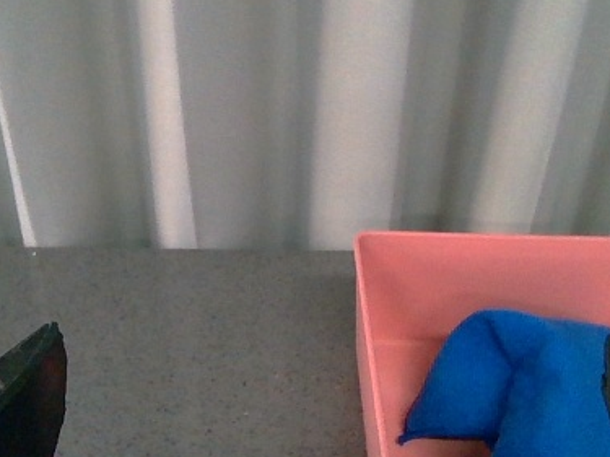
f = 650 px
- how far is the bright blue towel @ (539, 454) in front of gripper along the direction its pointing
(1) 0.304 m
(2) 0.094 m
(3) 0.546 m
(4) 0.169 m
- 4
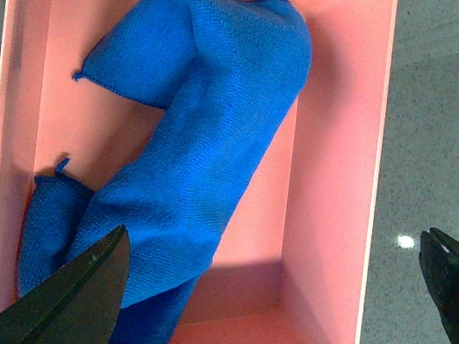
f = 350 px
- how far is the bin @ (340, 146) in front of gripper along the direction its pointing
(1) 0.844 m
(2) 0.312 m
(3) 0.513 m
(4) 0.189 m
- 4
